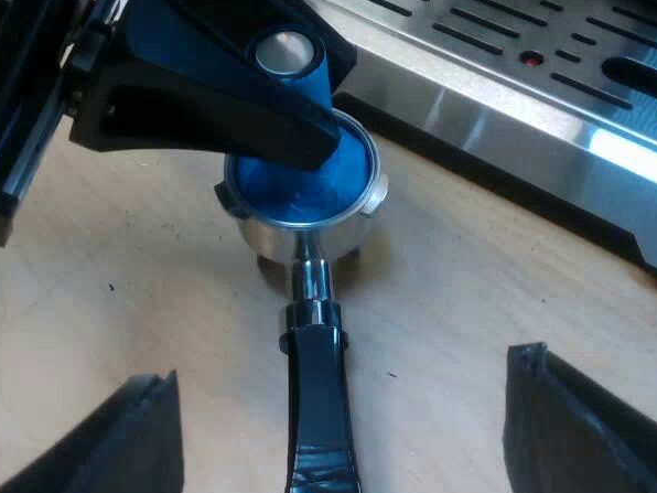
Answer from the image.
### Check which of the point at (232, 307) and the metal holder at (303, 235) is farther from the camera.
the point at (232, 307)

